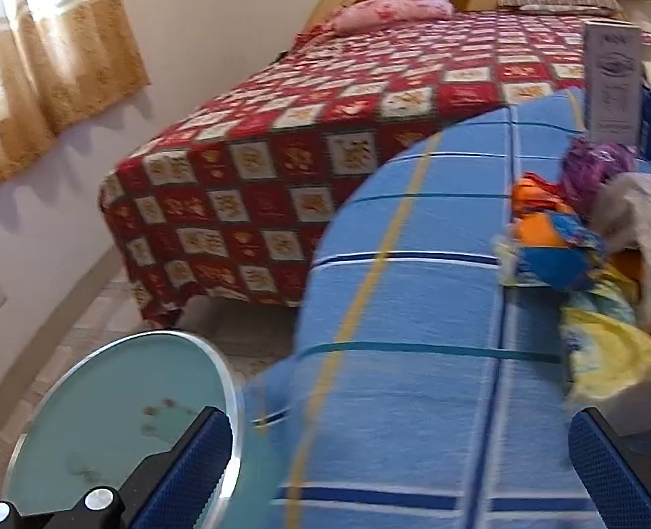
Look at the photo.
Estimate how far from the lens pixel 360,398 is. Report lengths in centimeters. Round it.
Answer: 18
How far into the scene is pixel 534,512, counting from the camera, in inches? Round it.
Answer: 4
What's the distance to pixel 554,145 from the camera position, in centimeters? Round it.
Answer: 35
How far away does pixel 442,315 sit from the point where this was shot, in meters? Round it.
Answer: 0.21
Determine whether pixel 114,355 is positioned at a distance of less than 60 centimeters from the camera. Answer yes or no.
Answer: yes
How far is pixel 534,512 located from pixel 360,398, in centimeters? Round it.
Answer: 9
